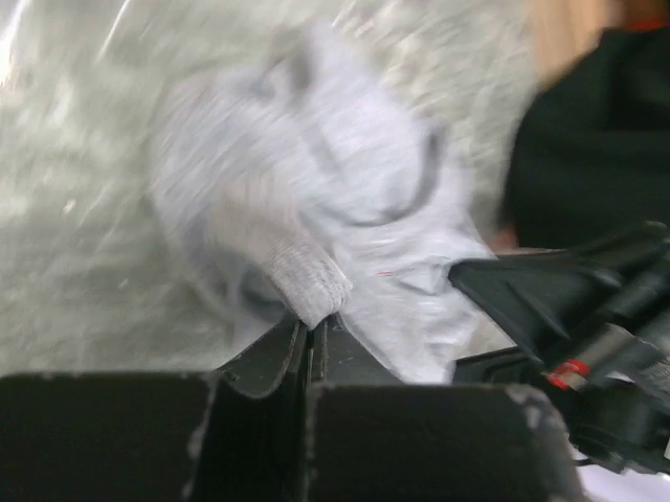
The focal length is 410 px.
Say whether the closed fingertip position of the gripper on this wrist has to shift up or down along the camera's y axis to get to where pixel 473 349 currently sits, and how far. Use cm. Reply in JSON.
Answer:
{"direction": "down", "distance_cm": 8.3}

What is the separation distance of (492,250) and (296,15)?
11.40 inches

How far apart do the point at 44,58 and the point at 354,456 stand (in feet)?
0.687

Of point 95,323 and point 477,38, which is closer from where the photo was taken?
point 95,323

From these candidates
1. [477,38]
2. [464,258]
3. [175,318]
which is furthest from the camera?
[477,38]

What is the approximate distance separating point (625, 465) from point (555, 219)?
0.800ft

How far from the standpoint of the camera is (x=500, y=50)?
1.204 ft

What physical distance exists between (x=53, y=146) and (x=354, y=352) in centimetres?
16.8

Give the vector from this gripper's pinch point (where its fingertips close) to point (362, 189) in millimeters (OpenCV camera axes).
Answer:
(22, -53, 77)

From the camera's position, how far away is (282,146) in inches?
8.22

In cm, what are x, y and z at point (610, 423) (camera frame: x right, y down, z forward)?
(27.2, 16.6, 39.7)

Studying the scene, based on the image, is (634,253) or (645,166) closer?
(634,253)

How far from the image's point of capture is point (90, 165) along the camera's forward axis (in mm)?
186

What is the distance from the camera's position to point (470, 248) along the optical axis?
10.10 inches

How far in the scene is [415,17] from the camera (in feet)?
0.968

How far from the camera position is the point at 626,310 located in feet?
0.709

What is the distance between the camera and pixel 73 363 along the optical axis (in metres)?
0.196

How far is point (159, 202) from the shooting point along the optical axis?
0.669ft

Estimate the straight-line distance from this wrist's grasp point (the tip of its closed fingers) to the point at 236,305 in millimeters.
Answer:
76

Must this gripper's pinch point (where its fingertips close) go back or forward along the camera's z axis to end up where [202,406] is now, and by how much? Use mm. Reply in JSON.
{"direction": "back", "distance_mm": 113}

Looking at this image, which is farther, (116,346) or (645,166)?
(645,166)

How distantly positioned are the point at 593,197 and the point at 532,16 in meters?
0.180

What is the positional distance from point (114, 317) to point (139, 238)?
0.041m

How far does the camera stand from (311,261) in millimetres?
139

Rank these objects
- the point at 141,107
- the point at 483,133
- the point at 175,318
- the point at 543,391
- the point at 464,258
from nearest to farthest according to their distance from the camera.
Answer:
the point at 141,107
the point at 175,318
the point at 464,258
the point at 483,133
the point at 543,391

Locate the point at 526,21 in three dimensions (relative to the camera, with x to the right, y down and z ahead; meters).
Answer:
(0.182, -0.220, 0.383)

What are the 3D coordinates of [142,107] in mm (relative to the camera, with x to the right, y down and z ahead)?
(-92, -71, 196)
